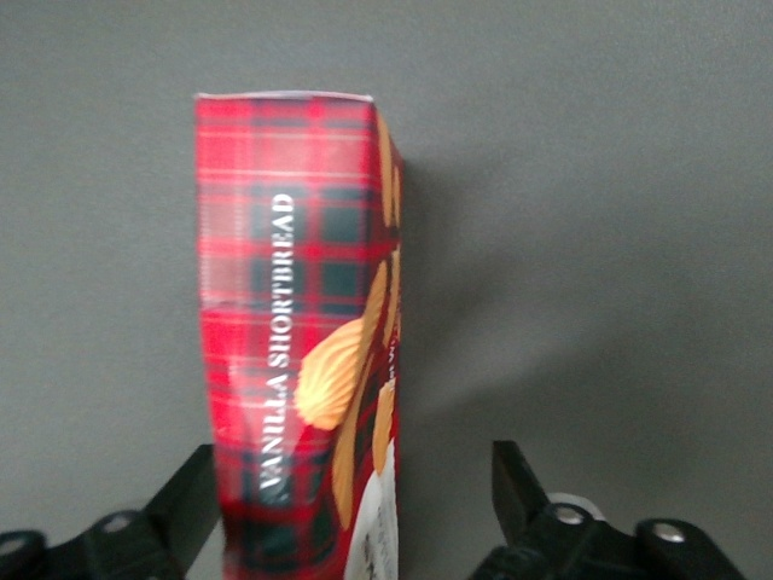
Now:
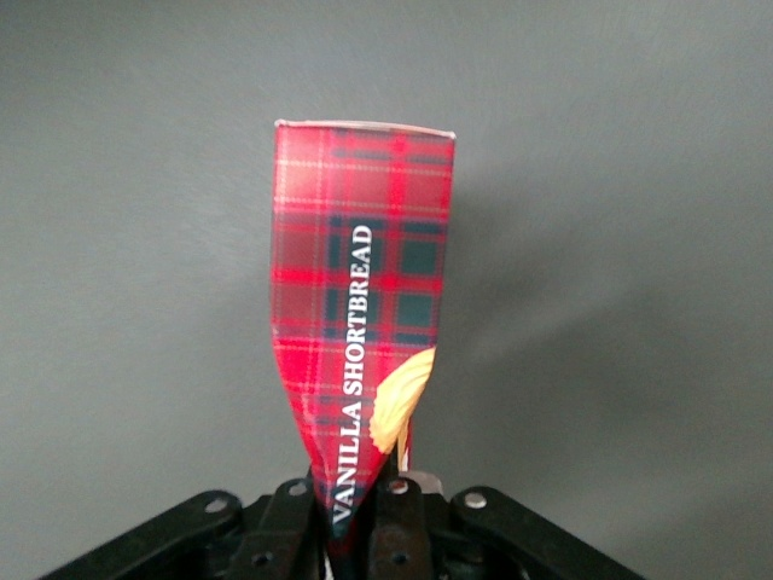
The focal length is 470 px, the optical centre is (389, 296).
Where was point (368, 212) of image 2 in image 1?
moved
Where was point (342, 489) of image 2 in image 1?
moved
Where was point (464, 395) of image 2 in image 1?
[430, 390]
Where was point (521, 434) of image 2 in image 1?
[507, 438]
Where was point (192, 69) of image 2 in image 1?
out of view
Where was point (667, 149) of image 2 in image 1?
[677, 51]
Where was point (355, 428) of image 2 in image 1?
moved
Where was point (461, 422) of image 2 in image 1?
[429, 425]
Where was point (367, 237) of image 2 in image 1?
moved
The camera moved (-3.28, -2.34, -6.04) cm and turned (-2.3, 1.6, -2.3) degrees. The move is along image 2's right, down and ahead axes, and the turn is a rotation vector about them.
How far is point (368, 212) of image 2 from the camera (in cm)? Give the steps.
Match in image 1: it moved, so can't triangulate
Estimated depth ≈ 10.2 cm
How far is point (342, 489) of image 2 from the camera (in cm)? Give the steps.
Match in image 1: it moved, so can't triangulate
Estimated depth ≈ 10.6 cm
